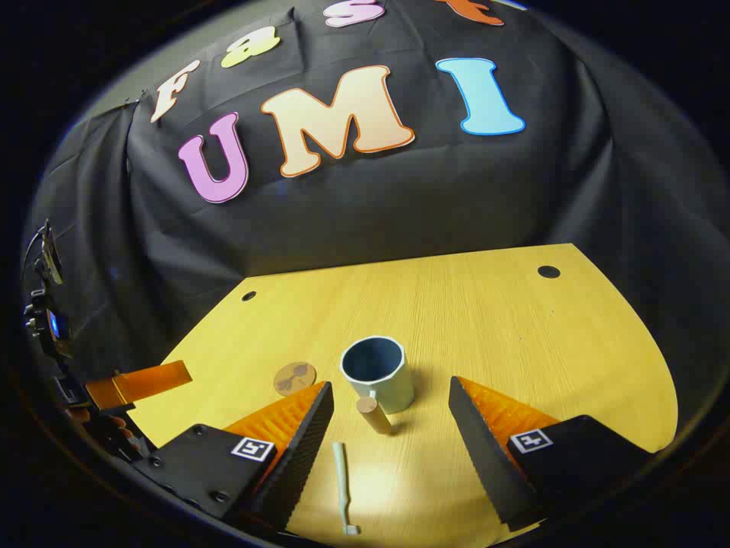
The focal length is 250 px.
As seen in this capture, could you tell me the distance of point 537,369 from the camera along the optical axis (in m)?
0.257

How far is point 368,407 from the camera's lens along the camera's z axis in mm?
200

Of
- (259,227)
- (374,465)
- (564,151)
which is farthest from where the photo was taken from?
(259,227)

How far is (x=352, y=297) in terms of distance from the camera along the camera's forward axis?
0.573m

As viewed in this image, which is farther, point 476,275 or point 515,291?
point 476,275

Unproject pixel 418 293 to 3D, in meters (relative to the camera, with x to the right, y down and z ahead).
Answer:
(0.115, 0.047, 0.515)

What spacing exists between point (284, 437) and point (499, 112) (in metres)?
0.735

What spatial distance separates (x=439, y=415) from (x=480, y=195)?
566 mm

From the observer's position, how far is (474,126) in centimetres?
45.8

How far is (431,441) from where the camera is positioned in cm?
22.2

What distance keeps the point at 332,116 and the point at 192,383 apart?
0.812 meters

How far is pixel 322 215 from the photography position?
670 mm

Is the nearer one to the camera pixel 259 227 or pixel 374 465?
pixel 374 465

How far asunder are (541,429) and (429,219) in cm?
61.7

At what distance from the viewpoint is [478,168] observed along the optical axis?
514 millimetres

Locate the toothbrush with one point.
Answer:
(342,487)

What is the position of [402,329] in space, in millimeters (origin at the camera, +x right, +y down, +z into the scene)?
(67, 113, 428)

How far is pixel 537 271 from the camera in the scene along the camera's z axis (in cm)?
45.2

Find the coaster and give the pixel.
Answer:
(294,377)

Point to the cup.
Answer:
(378, 374)
